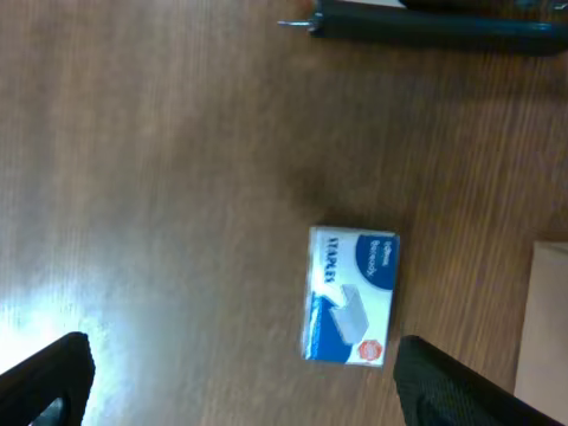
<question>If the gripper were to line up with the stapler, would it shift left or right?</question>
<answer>right</answer>
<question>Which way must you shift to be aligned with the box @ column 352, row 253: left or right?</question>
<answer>right</answer>
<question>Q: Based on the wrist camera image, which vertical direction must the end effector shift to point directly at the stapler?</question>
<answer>up</answer>
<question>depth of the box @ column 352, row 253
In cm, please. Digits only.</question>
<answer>14.3</answer>
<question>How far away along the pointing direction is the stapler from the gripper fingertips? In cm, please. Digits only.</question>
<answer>7.8</answer>
